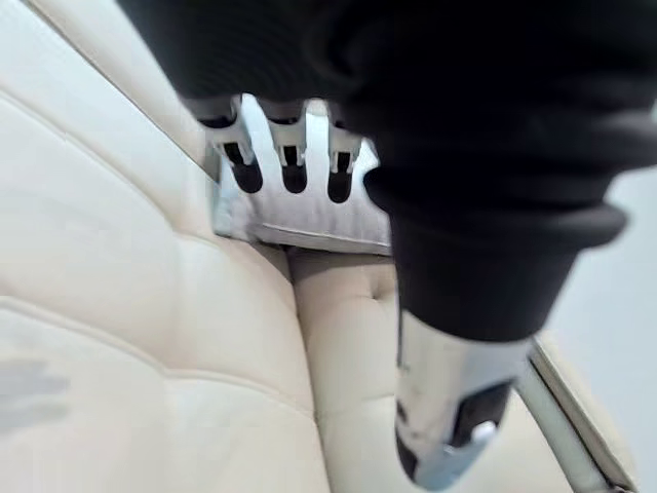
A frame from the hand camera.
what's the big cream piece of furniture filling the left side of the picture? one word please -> sofa
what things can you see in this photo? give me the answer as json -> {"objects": ["cream sofa", "pale grey cushion", "black and white robot hand"]}
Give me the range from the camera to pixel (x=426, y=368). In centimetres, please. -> 7.2
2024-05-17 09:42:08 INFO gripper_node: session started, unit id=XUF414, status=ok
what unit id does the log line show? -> XUF414
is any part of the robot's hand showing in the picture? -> yes, it is
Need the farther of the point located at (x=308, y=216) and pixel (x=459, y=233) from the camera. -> point located at (x=308, y=216)
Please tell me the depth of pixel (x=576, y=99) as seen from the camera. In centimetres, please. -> 4.2
